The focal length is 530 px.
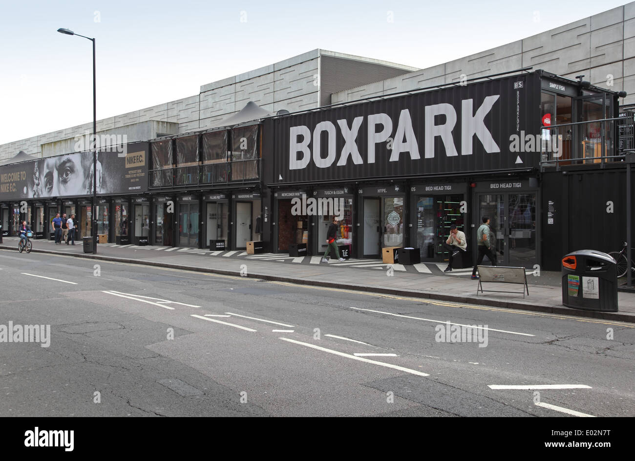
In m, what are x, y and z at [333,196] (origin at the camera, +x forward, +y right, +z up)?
(24.67, 0.74, 1.57)

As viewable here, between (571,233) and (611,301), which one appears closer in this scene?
(611,301)

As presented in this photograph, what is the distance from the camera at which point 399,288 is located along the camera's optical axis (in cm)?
1434

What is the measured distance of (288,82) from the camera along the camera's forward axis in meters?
37.1

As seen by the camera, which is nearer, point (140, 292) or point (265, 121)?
point (140, 292)

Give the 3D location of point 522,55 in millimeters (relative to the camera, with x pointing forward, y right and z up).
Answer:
(26562, 10272, 8745)

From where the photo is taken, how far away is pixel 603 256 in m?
10.8

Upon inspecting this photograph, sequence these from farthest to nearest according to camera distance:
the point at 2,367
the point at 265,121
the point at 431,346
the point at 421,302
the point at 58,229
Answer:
1. the point at 58,229
2. the point at 265,121
3. the point at 421,302
4. the point at 431,346
5. the point at 2,367

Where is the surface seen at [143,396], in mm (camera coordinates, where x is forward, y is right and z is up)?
(5387, -1766, -1684)

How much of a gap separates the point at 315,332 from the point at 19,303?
22.1ft

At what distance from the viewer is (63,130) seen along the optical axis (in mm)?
60312

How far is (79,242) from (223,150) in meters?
16.5

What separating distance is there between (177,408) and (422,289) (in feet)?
33.1

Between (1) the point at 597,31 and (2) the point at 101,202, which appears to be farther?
(2) the point at 101,202

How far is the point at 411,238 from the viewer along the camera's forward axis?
70.3ft

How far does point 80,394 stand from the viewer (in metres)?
5.45

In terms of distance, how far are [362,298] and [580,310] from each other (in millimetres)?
4915

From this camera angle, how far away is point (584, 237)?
16.8 m

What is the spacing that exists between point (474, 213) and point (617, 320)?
29.7 ft

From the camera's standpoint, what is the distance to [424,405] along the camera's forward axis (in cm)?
520

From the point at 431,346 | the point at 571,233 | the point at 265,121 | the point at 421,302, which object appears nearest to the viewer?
the point at 431,346

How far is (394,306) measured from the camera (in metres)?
12.0

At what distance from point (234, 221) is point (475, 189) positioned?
1494cm
